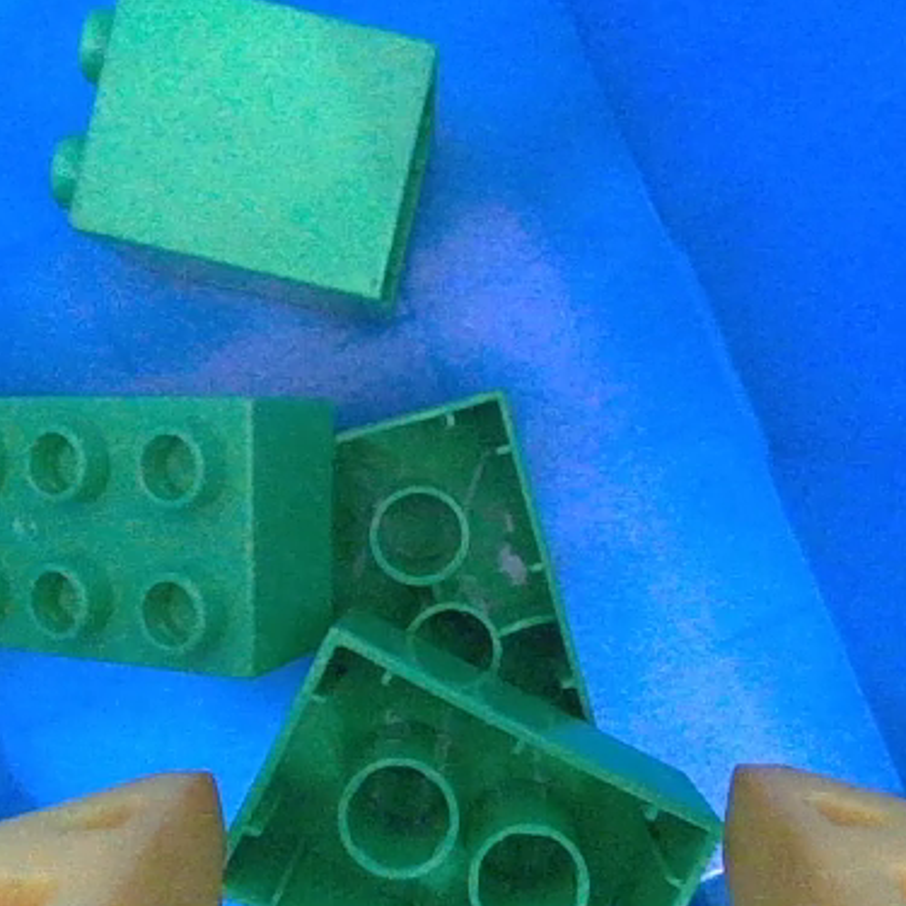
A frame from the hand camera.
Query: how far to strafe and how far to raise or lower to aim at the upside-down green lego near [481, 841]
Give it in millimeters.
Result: Go 1 mm to the right and 8 mm down.
